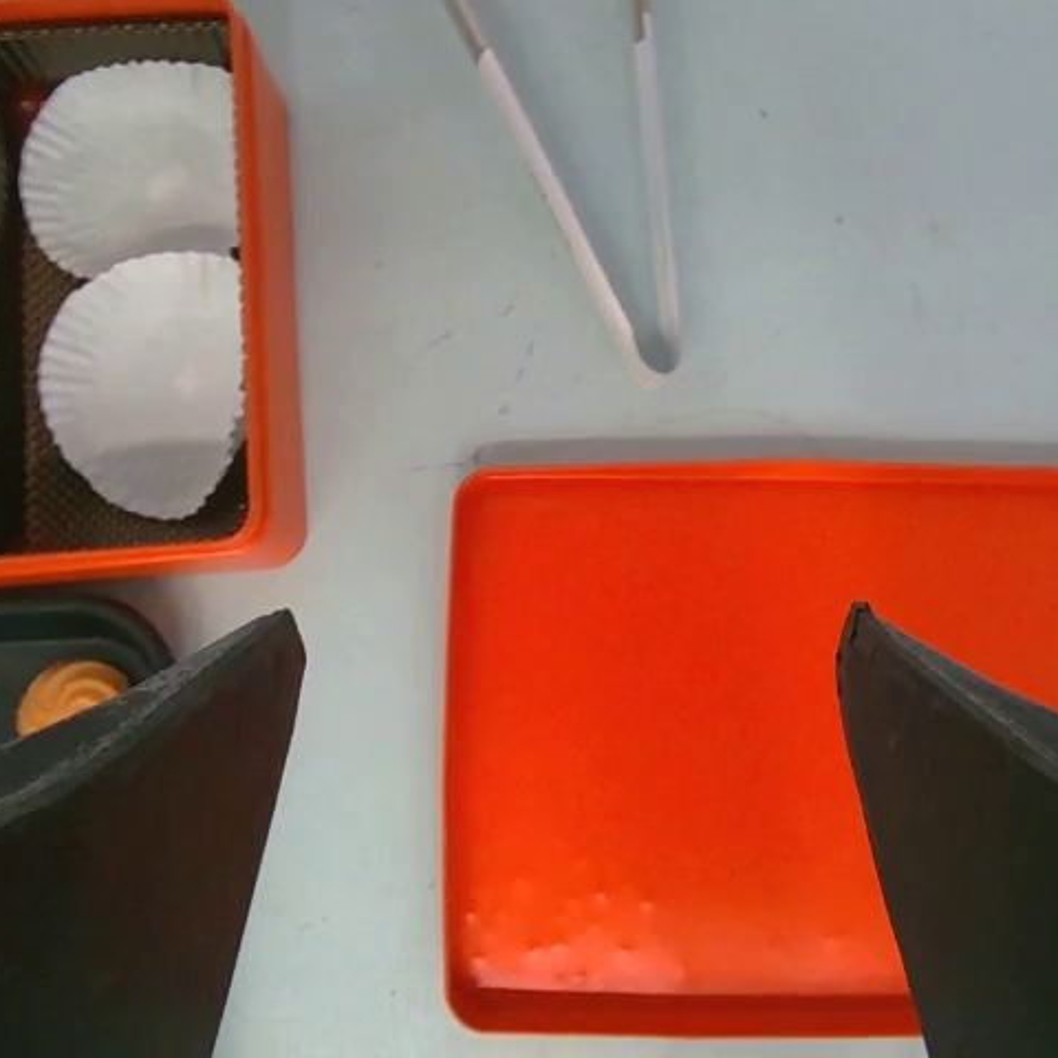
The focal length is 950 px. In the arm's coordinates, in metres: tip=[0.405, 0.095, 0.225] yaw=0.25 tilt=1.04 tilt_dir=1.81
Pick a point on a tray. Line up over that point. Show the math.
Tray: at (662, 898)
Spot straight below the gripper: (562, 657)
Error right in the picture: about 0.037 m
Error up in the picture: about -0.088 m
Picture right, in the arm's axes = (cos(yaw), sin(yaw)) = (cos(0.25), sin(0.25)) = (0.969, 0.247)
Picture up, in the arm's axes = (-sin(yaw), cos(yaw)) = (-0.247, 0.969)
Move = error right * picture right + error up * picture up = 0.037 * (0.969, 0.247) + (-0.088) * (-0.247, 0.969) = (0.058, -0.076) m
Goal = tip + move = (0.405, 0.095) + (0.058, -0.076) = (0.463, 0.019) m
Length of the move = sqrt(0.058^2 + (-0.076)^2) = 0.096 m
Already lined up (within 0.02 m)? 0.096 >= 0.02, so no
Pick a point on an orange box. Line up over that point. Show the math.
Orange box: at (34, 530)
Spot straight below the gripper: (562, 657)
Error right in the picture: about -0.193 m
Error up in the picture: about 0.045 m
Picture right, in the arm's axes = (cos(yaw), sin(yaw)) = (cos(0.25), sin(0.25)) = (0.969, 0.247)
Picture up, in the arm's axes = (-sin(yaw), cos(yaw)) = (-0.247, 0.969)
Move = error right * picture right + error up * picture up = -0.193 * (0.969, 0.247) + 0.045 * (-0.247, 0.969) = (-0.198, -0.004) m
Goal = tip + move = (0.405, 0.095) + (-0.198, -0.004) = (0.207, 0.091) m
Length of the move = sqrt((-0.198)^2 + (-0.004)^2) = 0.198 m
Already lined up (within 0.02 m)? 0.198 >= 0.02, so no
